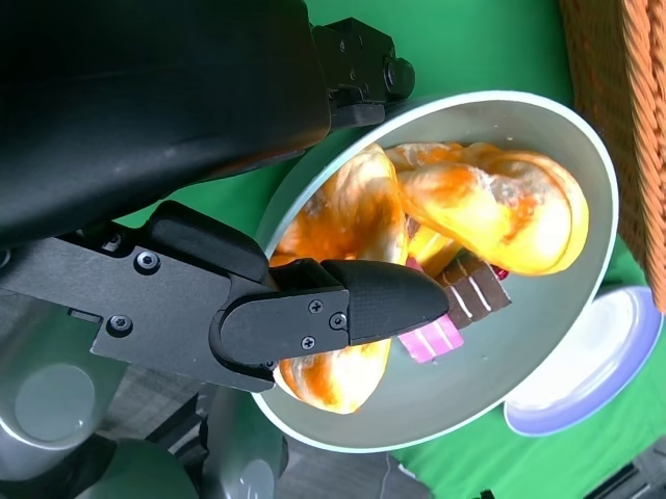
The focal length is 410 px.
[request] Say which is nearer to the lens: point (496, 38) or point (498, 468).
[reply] point (496, 38)
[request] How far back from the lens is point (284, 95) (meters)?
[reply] 0.086 m
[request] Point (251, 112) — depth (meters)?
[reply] 0.080 m
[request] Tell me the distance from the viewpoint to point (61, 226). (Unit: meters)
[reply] 0.067 m
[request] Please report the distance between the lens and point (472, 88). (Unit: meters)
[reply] 0.248 m
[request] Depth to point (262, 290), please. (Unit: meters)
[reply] 0.106 m
